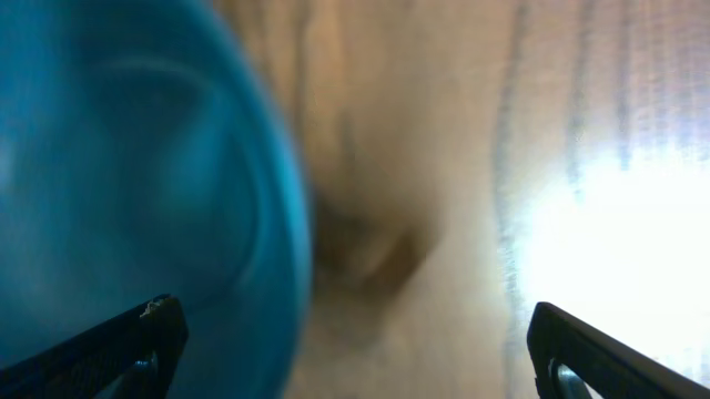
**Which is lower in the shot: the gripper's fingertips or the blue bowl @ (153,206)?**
The gripper's fingertips are lower in the shot.

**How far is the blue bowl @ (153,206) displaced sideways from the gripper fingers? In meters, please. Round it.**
Lining my fingers up with the blue bowl @ (153,206) takes a sideways move of 0.08 m to the left.

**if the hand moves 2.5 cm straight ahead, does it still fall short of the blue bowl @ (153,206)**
yes

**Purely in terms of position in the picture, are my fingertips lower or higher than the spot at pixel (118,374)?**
In the picture, the fingertips appear higher than the spot at pixel (118,374).

